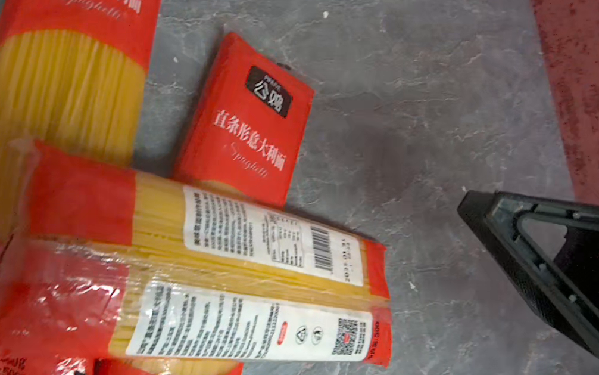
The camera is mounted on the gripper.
[request] In this picture, how far from the camera is point (337,152)? In centimeters, please.
[reply] 36.2 cm
[request] How much deeper does point (203,103) sit in the image than point (75,250)? In centimeters, please.
[reply] 11.2 cm
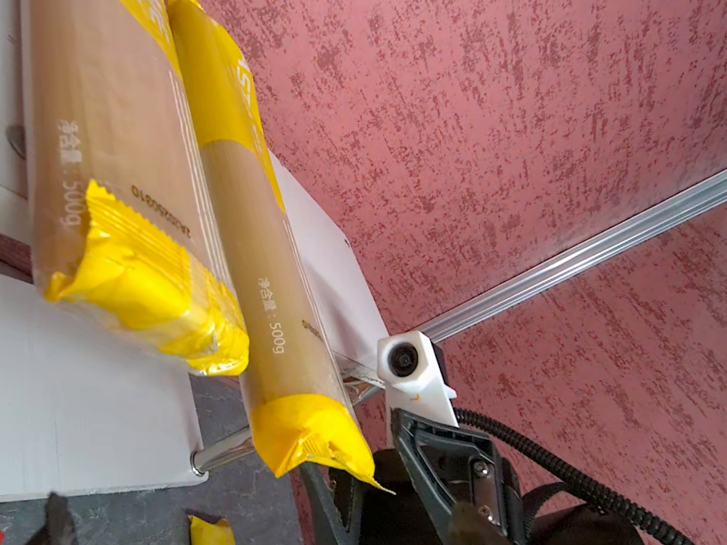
[request] In this picture, how far from the camera is point (447,80)? In centimeters, please.
[reply] 54.1 cm
[request] How much deeper does point (574,458) sit in the image than point (155,151)? In centimeters, please.
[reply] 72.2 cm
